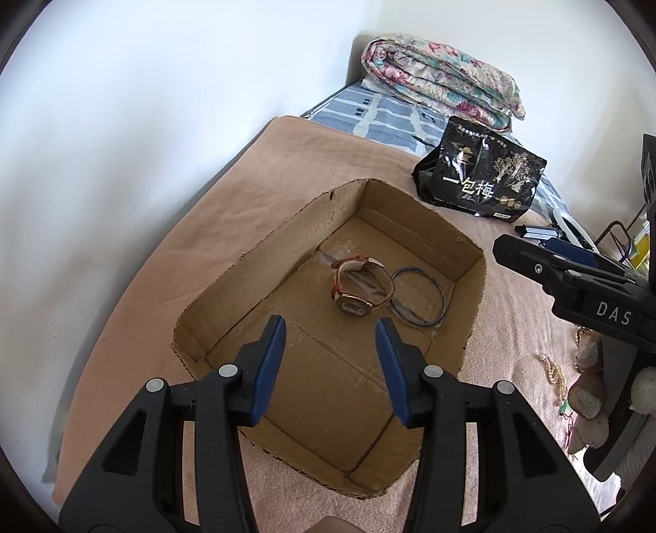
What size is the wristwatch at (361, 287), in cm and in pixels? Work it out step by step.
Physical size ≈ 5.6 cm
Edges: (346, 257), (372, 310)
Apparent size = √((372 - 346)² + (310 - 257)²) = 59 px
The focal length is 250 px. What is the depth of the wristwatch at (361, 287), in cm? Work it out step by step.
Depth = focal length · physical size / apparent size = 250 · 5.6 / 59 = 23.7 cm
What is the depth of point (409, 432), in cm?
14.1
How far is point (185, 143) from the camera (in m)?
0.252
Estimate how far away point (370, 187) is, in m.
0.281
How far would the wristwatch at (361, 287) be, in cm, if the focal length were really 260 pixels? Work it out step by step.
Depth = focal length · physical size / apparent size = 260 · 5.6 / 59 = 24.7 cm
